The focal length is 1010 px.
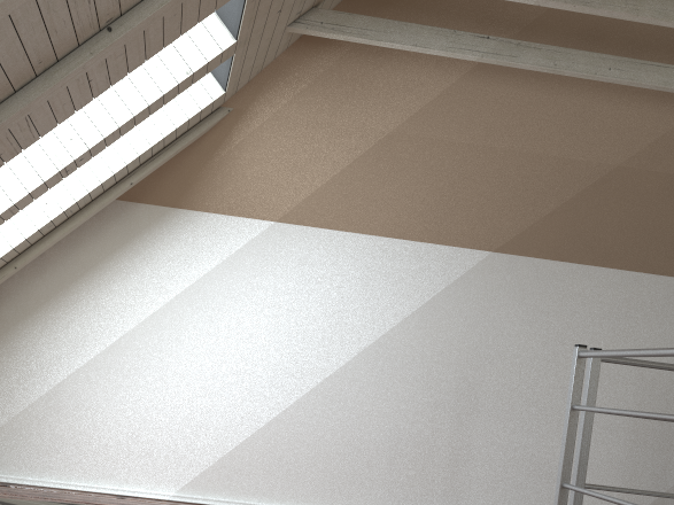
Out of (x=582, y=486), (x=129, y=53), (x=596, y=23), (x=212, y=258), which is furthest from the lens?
(x=212, y=258)

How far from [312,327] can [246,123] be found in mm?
941

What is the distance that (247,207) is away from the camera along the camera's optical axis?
178 inches

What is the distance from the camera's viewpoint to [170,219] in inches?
177

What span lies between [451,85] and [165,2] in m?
2.05

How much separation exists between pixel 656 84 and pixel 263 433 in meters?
2.13

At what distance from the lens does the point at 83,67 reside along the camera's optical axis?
7.99 ft

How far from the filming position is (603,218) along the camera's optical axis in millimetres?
4686

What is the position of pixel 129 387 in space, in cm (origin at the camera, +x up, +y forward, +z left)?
(-59, 439, 92)

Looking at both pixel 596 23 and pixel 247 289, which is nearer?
pixel 596 23

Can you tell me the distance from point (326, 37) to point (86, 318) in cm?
159

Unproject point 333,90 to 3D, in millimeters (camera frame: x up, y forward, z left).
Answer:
(657, 4298, 19)

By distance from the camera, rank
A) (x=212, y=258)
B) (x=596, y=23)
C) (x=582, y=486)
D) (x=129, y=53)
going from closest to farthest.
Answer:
(x=129, y=53)
(x=582, y=486)
(x=596, y=23)
(x=212, y=258)

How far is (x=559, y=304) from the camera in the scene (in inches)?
188

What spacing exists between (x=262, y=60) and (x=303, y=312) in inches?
44.7

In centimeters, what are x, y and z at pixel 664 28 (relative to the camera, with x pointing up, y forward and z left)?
(87, 427, -129)

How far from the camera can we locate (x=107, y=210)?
4461 millimetres

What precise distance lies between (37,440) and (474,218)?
2180 mm

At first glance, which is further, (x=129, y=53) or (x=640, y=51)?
(x=640, y=51)

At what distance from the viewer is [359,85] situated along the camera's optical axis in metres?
4.29

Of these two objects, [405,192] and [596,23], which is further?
[405,192]

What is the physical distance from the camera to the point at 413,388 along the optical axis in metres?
4.61

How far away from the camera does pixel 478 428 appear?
464cm
